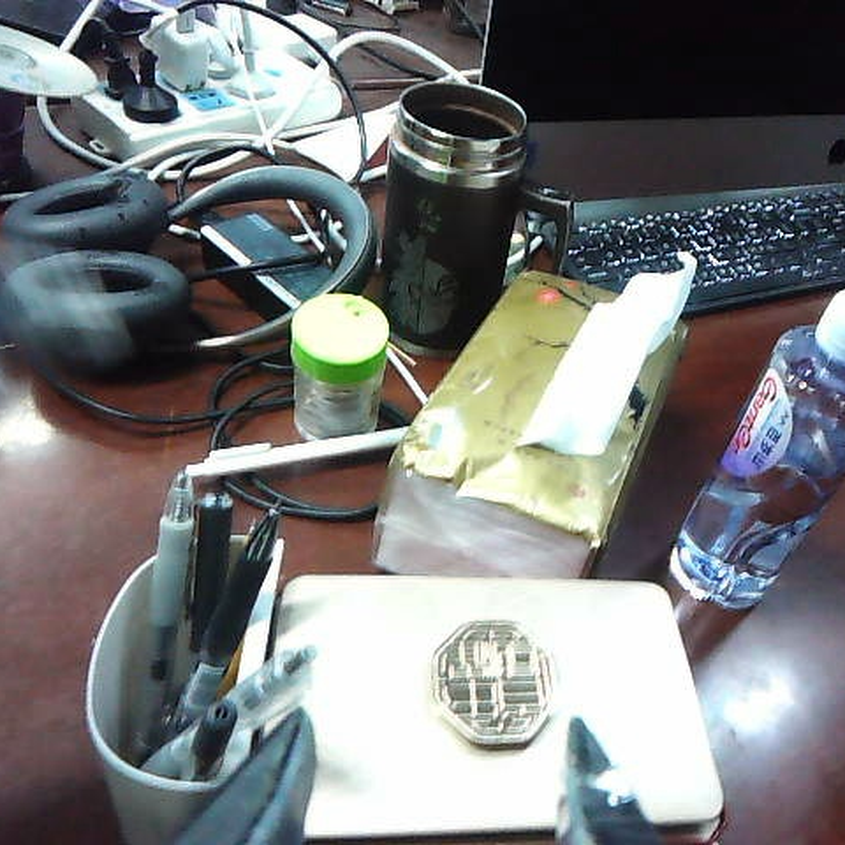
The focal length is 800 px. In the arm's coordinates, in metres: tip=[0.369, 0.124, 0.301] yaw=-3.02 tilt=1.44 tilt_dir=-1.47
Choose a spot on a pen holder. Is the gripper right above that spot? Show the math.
Pen holder: pixel (152, 805)
Spot straight below the gripper: below the image
Gap right in the image ≈ -0.078 m
Gap up in the image ≈ 0.062 m
Image right, in the arm's axes = (cos(yaw), sin(yaw)) = (cos(-3.02), sin(-3.02)) = (-0.993, -0.121)
Image up, in the arm's axes = (-sin(yaw), cos(yaw)) = (0.121, -0.993)
Move = gap right × image right + gap up × image up = -0.078 × (-0.993, -0.121) + 0.062 × (0.121, -0.993) = (0.085, -0.052) m
New position = tip + move = (0.369, 0.124) + (0.085, -0.052) = (0.454, 0.072) m
Distance to move = √(0.085² + (-0.052)²) = 0.100 m
Lined up (within 0.02 m)? 0.100 ≥ 0.02, so no
